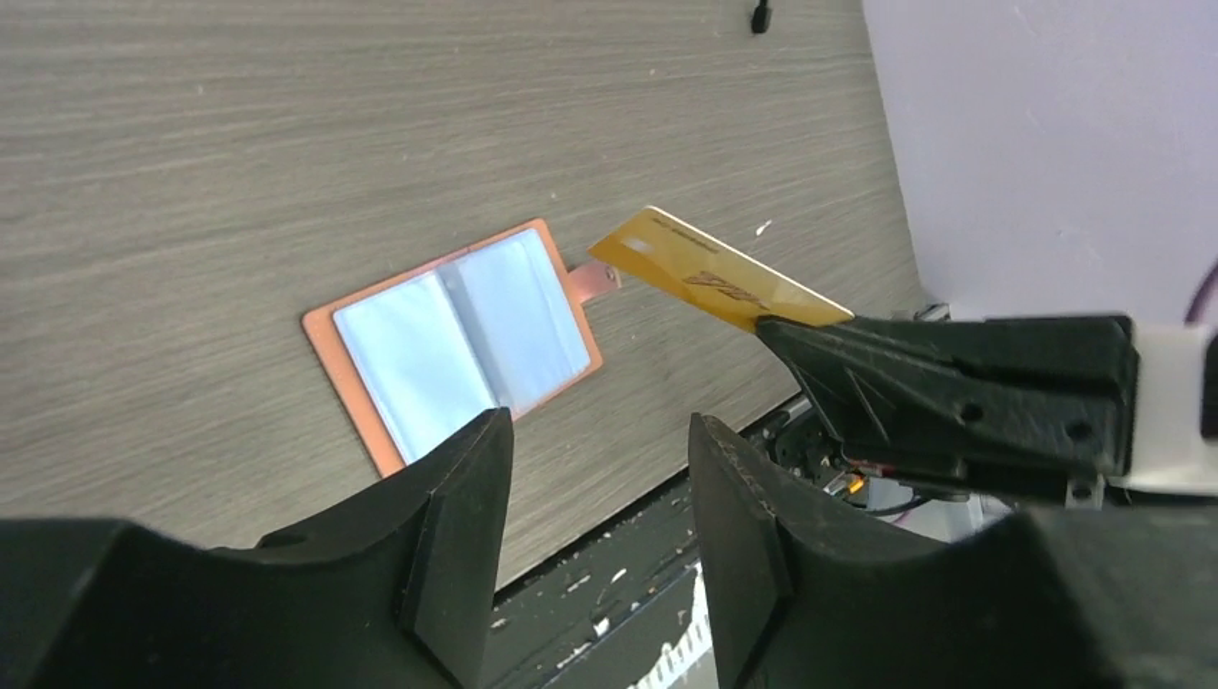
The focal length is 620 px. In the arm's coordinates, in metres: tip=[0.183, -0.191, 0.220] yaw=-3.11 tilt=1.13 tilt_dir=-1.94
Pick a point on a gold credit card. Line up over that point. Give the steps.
Gold credit card: pixel (657, 250)
Spot straight below the gripper: (333, 419)
Gap right in the image ≈ 0.056 m
Gap up in the image ≈ 0.060 m
Image right, in the arm's axes = (cos(yaw), sin(yaw)) = (cos(-3.11), sin(-3.11)) = (-1.000, -0.032)
Image up, in the arm's axes = (-sin(yaw), cos(yaw)) = (0.032, -1.000)
Move = gap right × image right + gap up × image up = 0.056 × (-1.000, -0.032) + 0.060 × (0.032, -1.000) = (-0.054, -0.062) m
New position = tip + move = (0.183, -0.191) + (-0.054, -0.062) = (0.129, -0.253) m
Length of the move = √((-0.054)² + (-0.062)²) = 0.082 m
Lined up before moving (within 0.02 m)? 0.082 ≥ 0.02, so no
